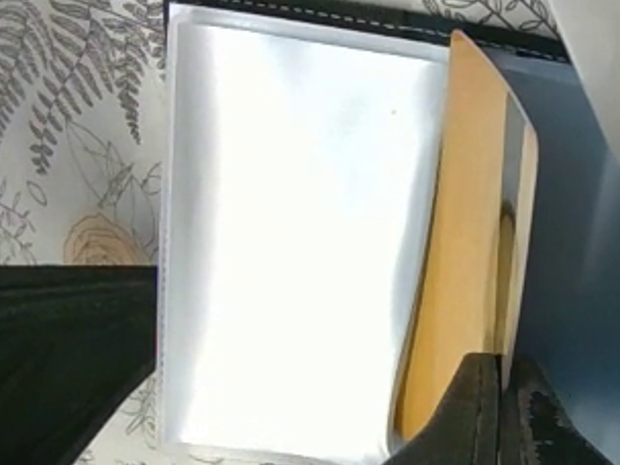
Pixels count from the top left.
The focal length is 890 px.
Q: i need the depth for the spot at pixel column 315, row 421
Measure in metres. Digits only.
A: 0.191
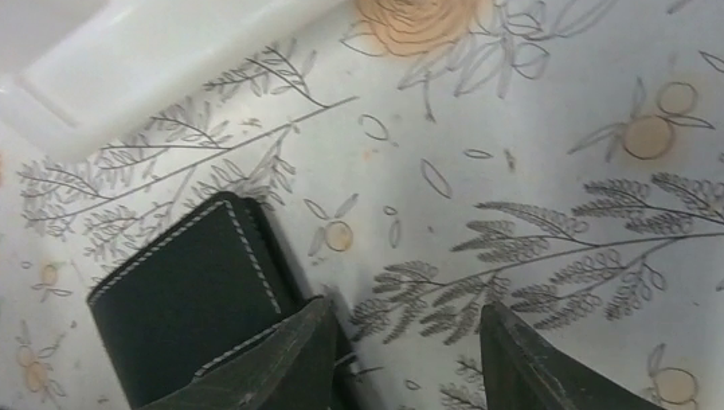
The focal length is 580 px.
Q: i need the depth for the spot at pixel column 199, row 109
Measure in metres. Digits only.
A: 0.203
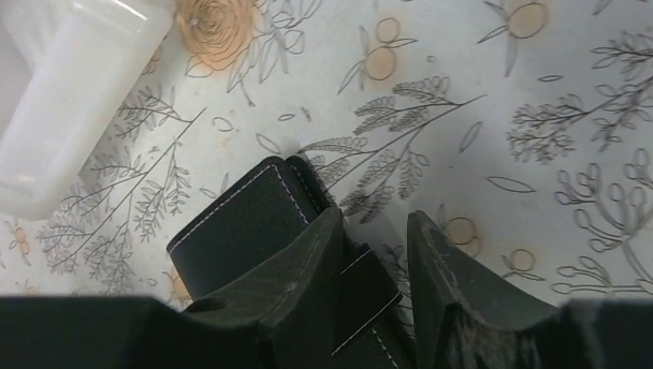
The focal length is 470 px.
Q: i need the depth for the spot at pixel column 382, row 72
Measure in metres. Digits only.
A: 0.150
